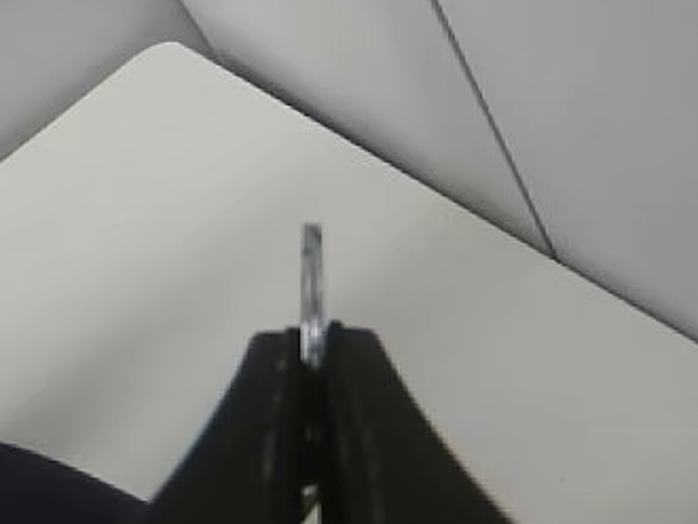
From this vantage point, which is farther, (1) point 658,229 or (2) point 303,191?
(2) point 303,191

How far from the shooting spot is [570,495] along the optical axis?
1.160ft

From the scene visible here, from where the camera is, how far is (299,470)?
0.303ft

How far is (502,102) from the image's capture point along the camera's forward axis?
371 mm

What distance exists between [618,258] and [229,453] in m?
0.315

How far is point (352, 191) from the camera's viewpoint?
514mm

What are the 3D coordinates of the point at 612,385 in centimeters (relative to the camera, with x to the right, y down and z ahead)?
(9.3, 4.3, 37.4)

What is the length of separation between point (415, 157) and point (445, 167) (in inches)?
1.37

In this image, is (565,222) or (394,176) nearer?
(565,222)

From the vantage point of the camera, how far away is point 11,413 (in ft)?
1.747

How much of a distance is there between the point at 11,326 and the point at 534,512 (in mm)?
343

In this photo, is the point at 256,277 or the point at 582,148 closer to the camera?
the point at 582,148

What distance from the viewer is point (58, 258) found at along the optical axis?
24.01 inches

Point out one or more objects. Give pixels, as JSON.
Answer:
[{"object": "ring", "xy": [311, 269]}]

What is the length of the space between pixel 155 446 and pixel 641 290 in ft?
0.723

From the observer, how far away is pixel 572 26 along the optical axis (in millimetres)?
290

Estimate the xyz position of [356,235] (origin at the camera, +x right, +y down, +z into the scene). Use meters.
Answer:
(0.003, -0.013, 0.490)

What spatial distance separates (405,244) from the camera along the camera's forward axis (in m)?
0.470
